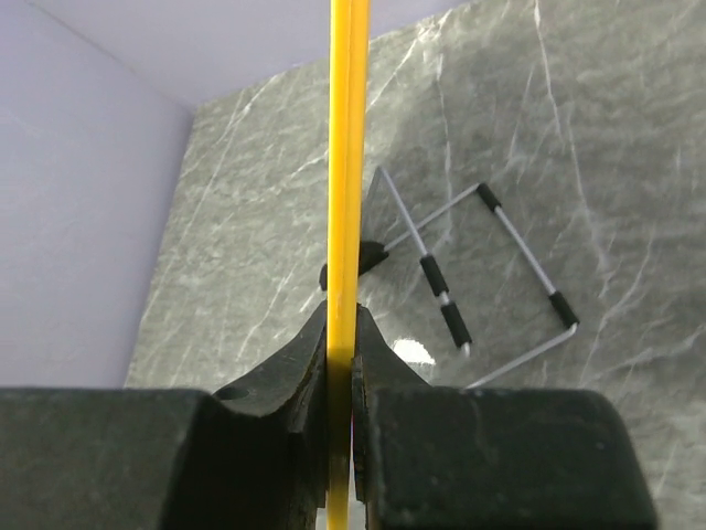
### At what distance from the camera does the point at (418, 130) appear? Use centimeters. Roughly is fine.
About 44 cm.

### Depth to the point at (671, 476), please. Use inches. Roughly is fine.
10 in from the camera.

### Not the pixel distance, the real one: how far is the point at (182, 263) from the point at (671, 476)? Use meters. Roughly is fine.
approx 0.58 m

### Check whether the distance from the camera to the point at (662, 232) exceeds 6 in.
yes

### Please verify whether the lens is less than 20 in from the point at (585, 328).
yes

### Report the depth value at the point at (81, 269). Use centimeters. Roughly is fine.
It's about 60 cm away.

